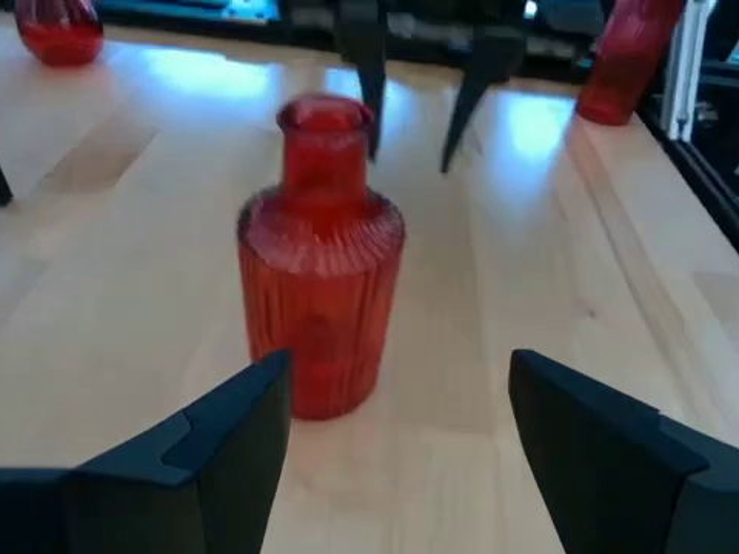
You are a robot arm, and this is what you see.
(1) What's the range from the camera to the surface at (507, 240)?
[A] 758 mm [B] 1162 mm [C] 322 mm [D] 494 mm
Solution: C
(2) What's the camera depth reading for the surface at (527, 22)?
[A] 413 mm [B] 275 mm
Solution: B
(3) Give me the range from the camera to the surface at (36, 371).
[A] 151 mm [B] 214 mm
Solution: B
(4) Depth reading at the surface at (561, 140)?
[A] 949 mm [B] 437 mm [C] 2062 mm
Solution: B
(5) Of the surface at (584, 151) and the surface at (581, 491), which one is farther from the camera?
[A] the surface at (581, 491) [B] the surface at (584, 151)
Solution: B
(6) Estimate, in the real 3D scene, the distance from the surface at (507, 240) to the surface at (527, 22).
[A] 78 mm [B] 203 mm [C] 126 mm
Solution: C
(7) If you measured straight from the surface at (36, 371) to the surface at (561, 140) with a ruler, what would you get?
[A] 190 mm [B] 281 mm [C] 616 mm [D] 416 mm
Solution: D
